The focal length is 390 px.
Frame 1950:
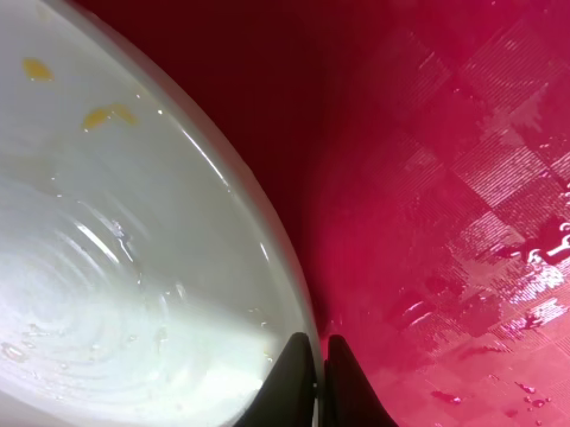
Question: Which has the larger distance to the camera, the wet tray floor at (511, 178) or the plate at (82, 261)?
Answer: plate

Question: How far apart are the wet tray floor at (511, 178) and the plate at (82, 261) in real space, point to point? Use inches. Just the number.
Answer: 4.1

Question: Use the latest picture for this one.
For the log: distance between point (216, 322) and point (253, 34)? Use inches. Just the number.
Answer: 2.8

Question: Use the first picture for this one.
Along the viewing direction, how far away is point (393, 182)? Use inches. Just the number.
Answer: 3.0

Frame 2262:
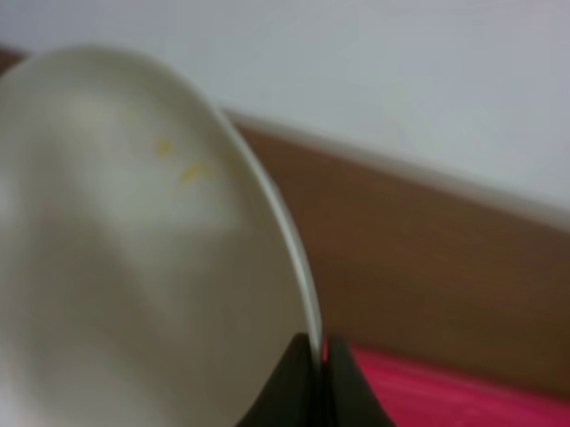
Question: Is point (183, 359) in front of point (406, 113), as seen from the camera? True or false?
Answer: true

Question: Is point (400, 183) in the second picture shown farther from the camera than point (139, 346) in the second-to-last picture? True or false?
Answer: true

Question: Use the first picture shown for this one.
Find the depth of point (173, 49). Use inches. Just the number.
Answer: 3.0

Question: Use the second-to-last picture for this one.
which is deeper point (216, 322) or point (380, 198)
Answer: point (216, 322)

